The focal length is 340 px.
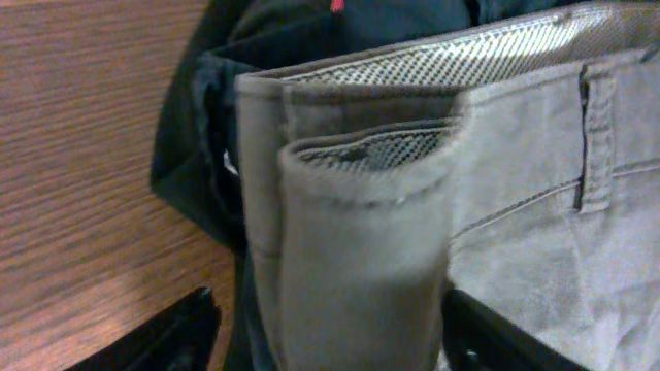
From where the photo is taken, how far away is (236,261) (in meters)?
0.133

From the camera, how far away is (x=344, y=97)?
0.241 feet

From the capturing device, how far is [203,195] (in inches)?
4.90

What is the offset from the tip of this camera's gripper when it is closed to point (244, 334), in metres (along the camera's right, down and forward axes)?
(-0.032, 0.024, 0.035)

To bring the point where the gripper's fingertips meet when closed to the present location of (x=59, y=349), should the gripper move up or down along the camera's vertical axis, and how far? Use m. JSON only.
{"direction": "down", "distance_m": 0.019}

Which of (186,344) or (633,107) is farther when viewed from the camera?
(633,107)

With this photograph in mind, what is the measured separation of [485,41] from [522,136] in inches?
1.15

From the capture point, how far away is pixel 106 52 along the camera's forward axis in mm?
119

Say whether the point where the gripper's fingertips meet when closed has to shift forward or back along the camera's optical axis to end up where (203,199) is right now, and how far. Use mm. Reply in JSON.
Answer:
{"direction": "forward", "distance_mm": 30}

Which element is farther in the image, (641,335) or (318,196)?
(641,335)

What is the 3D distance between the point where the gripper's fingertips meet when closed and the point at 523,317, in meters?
0.064

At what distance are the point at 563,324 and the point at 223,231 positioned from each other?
126 millimetres

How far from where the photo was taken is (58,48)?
0.113 m

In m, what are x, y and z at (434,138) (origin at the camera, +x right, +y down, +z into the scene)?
(0.026, -0.011, 0.080)

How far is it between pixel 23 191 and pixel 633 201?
0.678 ft

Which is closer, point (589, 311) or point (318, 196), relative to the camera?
point (318, 196)

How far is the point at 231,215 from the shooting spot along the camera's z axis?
126mm

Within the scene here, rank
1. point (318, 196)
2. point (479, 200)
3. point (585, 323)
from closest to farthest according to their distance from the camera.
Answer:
point (318, 196)
point (479, 200)
point (585, 323)

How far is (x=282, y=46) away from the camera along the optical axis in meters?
0.098

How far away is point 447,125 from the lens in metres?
0.082

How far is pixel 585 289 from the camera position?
0.117 m

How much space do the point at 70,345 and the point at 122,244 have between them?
1.38 inches

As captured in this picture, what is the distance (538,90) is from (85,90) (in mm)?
147

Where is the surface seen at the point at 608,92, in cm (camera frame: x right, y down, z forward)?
(9.1, -3.0, 10.6)

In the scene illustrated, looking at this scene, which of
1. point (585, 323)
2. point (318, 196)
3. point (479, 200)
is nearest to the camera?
point (318, 196)

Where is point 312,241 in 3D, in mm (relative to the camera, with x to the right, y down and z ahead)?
(-3, 12, 69)

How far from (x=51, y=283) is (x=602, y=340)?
0.195 metres
